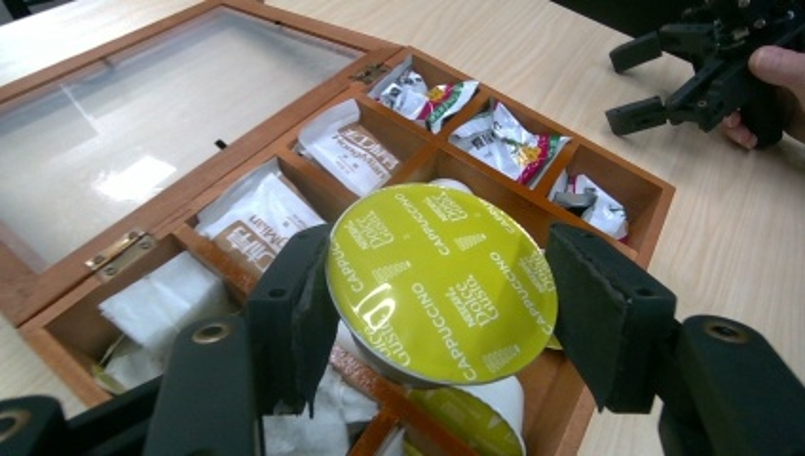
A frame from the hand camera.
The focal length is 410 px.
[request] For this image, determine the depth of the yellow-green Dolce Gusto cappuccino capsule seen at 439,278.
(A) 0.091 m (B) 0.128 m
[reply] A
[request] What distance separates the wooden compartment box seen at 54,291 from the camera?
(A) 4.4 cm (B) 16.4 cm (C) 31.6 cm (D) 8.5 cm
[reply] B
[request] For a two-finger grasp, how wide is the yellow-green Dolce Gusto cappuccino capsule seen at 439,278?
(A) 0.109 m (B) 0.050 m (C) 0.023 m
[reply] B
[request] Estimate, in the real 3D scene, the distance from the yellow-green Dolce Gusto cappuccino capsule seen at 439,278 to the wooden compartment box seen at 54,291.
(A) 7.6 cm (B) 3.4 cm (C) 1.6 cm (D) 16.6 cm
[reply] D
